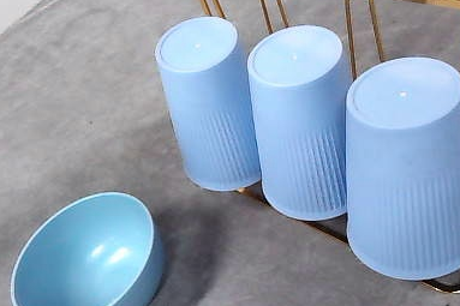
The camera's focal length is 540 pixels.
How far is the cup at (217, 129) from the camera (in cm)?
38.2
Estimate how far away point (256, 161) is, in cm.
39.6
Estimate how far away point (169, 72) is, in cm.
34.8
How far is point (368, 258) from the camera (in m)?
0.325
